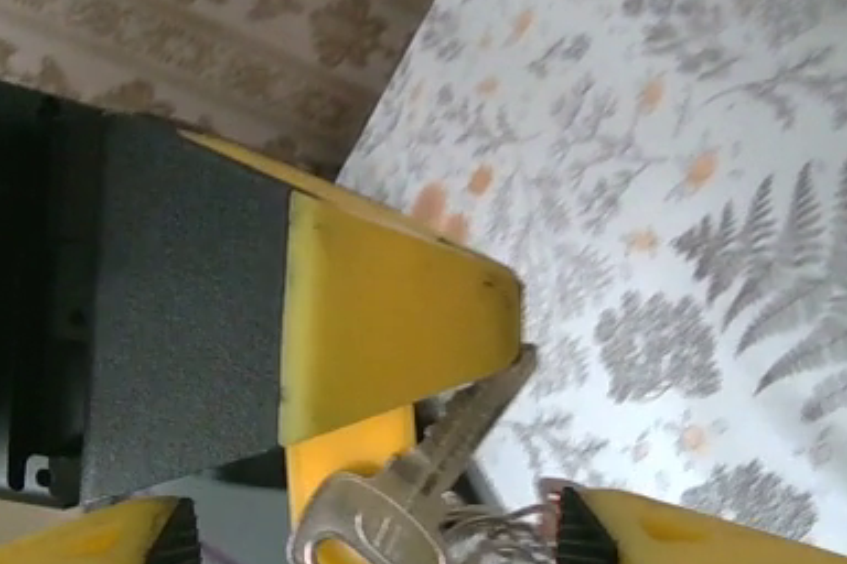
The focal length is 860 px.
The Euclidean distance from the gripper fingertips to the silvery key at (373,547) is 4 centimeters.
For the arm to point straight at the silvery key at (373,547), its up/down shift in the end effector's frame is 3 centimeters down.
